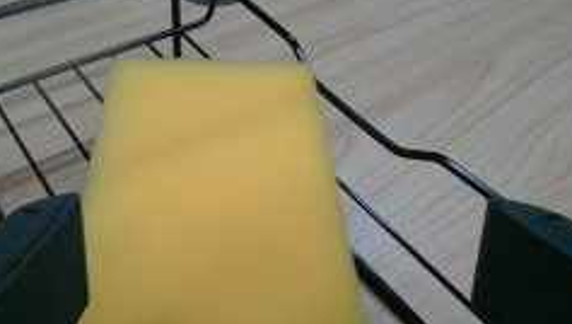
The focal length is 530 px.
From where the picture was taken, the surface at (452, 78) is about thirty centimetres away.
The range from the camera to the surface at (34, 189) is twenty-one centimetres.
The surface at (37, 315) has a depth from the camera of seven centimetres.
